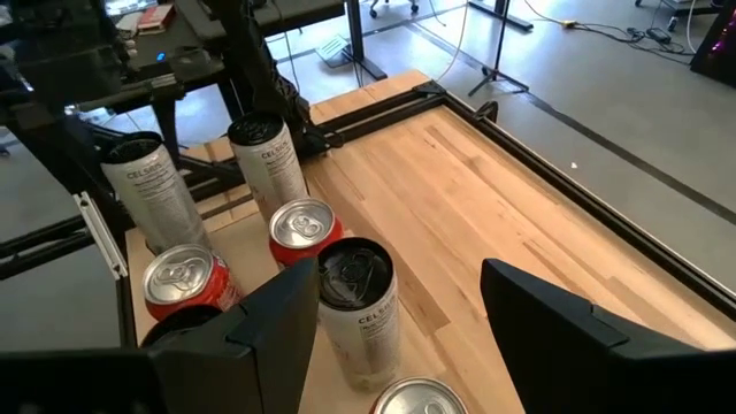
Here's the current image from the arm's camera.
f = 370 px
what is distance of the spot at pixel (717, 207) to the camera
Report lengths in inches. roughly 68 in
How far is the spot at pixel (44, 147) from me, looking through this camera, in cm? roughly 54 cm
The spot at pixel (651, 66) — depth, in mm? roughly 2643 mm
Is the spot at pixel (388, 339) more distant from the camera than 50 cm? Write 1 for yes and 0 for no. 0
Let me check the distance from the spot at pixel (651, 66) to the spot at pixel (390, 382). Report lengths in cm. roughly 325 cm
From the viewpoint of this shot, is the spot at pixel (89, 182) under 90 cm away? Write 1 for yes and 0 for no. 1
